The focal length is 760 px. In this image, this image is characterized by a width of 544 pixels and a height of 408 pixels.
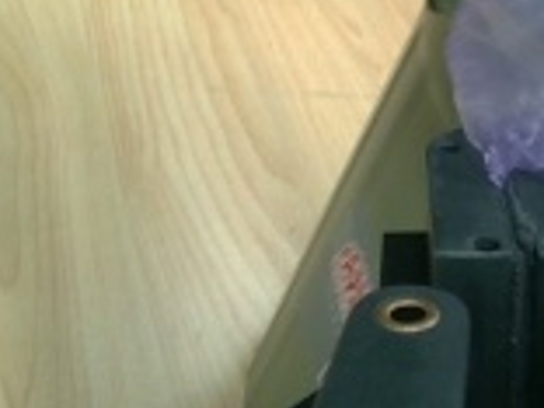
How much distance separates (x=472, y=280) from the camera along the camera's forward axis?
0.077 metres

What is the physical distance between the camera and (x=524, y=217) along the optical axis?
83mm

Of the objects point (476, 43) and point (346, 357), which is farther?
point (476, 43)

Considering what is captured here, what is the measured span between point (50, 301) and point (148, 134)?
100 mm

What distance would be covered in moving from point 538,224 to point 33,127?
0.970 ft

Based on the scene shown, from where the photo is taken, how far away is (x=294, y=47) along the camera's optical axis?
45.6 cm

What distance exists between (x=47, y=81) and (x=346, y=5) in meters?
0.227

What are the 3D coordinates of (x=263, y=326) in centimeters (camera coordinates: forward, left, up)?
(31.8, 0.2, -4.9)

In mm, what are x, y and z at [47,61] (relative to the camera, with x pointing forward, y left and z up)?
(373, 102, 67)

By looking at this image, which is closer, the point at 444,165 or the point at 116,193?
the point at 444,165

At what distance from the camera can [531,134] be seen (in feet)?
0.318

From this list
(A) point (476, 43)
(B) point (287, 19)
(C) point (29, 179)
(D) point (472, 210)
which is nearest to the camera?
(D) point (472, 210)

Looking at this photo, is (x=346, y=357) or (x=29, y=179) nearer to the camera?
(x=346, y=357)

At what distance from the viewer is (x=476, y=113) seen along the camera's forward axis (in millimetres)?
102

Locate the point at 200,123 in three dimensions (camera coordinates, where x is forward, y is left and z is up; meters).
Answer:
(0.382, 0.033, 0.040)

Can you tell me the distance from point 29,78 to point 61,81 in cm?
1.3

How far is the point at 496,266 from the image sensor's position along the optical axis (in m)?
0.077

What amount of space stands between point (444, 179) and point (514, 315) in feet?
0.070

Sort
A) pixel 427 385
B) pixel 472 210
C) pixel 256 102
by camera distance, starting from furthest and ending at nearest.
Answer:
pixel 256 102
pixel 472 210
pixel 427 385

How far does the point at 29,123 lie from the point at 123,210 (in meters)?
0.057

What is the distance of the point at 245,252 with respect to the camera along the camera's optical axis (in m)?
0.340

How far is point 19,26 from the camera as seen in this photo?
1.249 ft

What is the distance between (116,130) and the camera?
0.361 m
